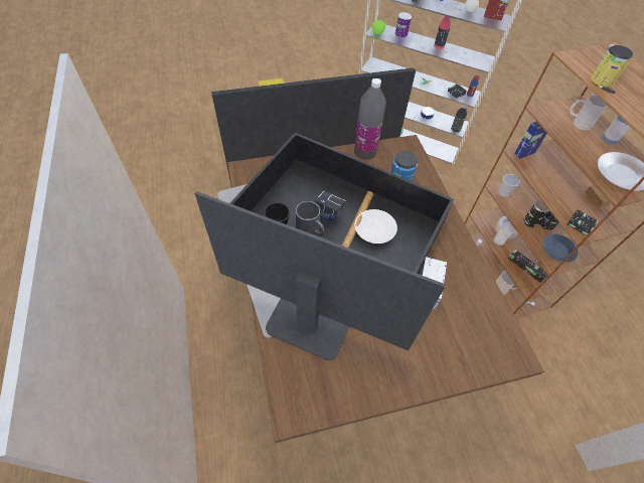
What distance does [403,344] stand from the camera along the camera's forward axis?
1.081 m

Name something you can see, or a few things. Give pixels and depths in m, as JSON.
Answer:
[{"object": "cup", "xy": [278, 212], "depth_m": 1.401}, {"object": "mug", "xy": [309, 213], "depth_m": 1.410}, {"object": "bottle", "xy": [369, 122], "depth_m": 1.466}, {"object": "monitor", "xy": [320, 282], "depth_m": 0.991}]

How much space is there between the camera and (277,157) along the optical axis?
4.740 feet

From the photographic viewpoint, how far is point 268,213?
1.377 m

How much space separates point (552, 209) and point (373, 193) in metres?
0.773

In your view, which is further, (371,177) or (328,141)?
(328,141)

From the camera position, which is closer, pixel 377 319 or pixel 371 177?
pixel 377 319

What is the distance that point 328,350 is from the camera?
116.9cm

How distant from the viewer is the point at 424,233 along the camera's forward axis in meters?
1.416

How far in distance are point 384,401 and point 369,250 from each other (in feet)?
1.554

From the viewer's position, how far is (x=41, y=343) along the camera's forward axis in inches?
29.26

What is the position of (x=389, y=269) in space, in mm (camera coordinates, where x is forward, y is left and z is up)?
(841, -135, -55)

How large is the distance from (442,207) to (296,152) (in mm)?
566

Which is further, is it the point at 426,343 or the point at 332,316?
the point at 426,343

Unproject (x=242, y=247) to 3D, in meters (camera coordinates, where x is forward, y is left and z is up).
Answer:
(1.027, 0.195, -0.013)

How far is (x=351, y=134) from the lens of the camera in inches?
71.61

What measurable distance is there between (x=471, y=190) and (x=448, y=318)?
1657 mm

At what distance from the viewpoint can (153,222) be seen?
247.0 cm
